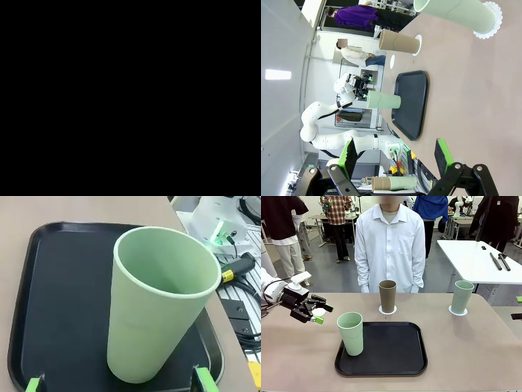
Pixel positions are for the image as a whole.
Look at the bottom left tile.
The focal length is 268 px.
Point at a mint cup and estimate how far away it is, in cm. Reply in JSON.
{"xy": [157, 304], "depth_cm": 19.0}
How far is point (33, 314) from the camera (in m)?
0.351
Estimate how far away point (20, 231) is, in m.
0.493
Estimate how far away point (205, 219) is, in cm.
71.7
